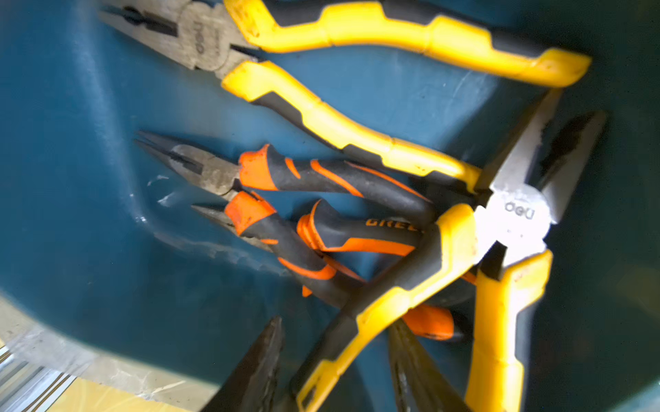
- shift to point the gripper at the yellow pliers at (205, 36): 1.9 inches to the left; 3.9 inches up
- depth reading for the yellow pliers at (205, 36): 3.4 inches
